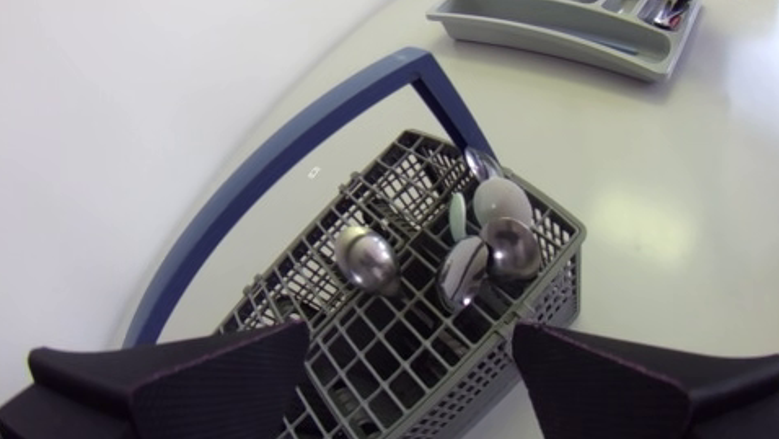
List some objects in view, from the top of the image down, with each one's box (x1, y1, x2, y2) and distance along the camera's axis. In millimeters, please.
- metal spoon: [463, 147, 504, 183], 173 mm
- metal spoon: [481, 217, 541, 279], 155 mm
- metal spoon: [336, 225, 399, 297], 188 mm
- metal spoon: [437, 237, 489, 313], 166 mm

